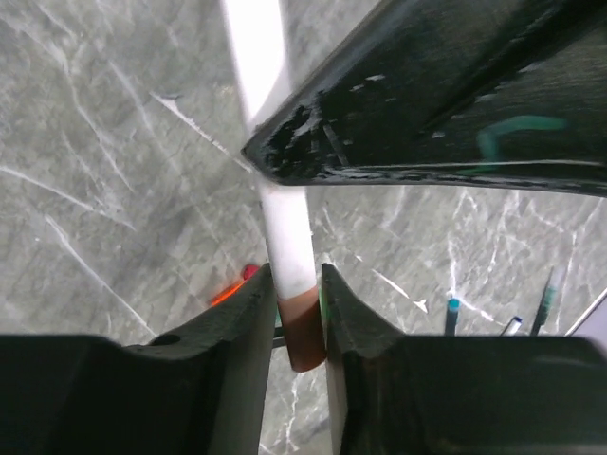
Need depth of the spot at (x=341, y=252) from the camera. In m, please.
approx. 0.316 m

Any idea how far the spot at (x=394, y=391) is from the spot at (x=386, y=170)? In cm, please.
approx. 5.8 cm

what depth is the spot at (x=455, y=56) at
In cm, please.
approx. 7.0 cm

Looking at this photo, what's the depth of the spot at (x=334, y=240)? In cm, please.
approx. 30.9 cm

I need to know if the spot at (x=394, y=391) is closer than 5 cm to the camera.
yes

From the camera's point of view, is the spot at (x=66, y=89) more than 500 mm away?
no

